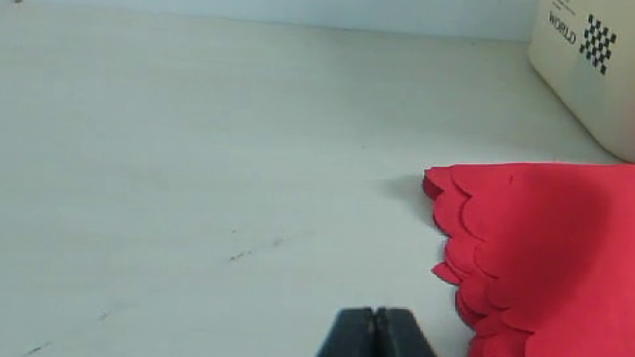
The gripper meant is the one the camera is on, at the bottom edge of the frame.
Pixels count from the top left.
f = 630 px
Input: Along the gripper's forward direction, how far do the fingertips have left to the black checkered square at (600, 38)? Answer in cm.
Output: The black checkered square at (600, 38) is 40.5 centimetres ahead.
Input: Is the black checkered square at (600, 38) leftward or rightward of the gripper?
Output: Confirmed: right.
